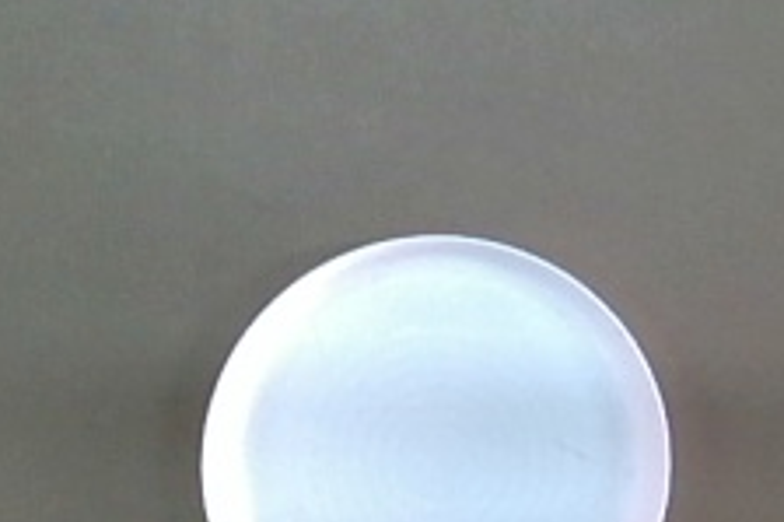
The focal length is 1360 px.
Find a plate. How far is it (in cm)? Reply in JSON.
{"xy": [439, 425], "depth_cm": 55.0}
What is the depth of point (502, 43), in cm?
53.2
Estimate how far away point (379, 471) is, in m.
0.551
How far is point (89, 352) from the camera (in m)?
0.541
